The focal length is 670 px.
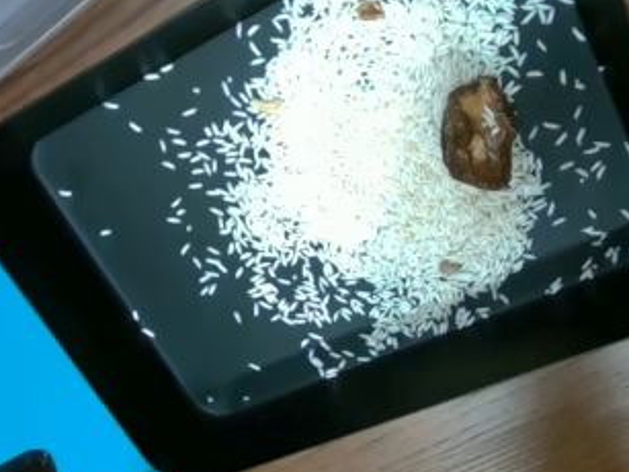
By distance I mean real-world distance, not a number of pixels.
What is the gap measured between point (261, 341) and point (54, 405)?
0.13 m

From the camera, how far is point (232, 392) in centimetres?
35.2

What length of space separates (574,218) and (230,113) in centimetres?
15.6

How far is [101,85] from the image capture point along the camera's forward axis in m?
0.30

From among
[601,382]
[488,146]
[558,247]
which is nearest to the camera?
[488,146]

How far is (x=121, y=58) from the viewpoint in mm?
295

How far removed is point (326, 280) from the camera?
315 mm

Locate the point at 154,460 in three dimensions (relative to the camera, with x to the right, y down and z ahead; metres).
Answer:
(-0.076, 0.108, 0.327)

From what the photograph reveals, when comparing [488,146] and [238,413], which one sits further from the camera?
[238,413]

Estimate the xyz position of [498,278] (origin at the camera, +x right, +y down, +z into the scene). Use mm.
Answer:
(84, 19, 295)

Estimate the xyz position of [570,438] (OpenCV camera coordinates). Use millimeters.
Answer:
(129, 102, 323)

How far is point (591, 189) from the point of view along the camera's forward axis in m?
0.27

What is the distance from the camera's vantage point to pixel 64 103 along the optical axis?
1.005 ft

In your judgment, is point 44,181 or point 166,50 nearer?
point 166,50

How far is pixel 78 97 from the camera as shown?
0.999ft

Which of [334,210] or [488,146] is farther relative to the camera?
[334,210]

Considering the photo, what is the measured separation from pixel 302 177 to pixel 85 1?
11.6 cm

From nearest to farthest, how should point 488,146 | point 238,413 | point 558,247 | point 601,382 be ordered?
1. point 488,146
2. point 558,247
3. point 601,382
4. point 238,413

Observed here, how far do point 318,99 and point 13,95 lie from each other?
0.471 ft

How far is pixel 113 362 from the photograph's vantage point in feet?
1.08

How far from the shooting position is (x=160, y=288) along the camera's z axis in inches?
13.24

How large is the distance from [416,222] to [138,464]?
8.64 inches

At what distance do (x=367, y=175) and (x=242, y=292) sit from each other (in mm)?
87
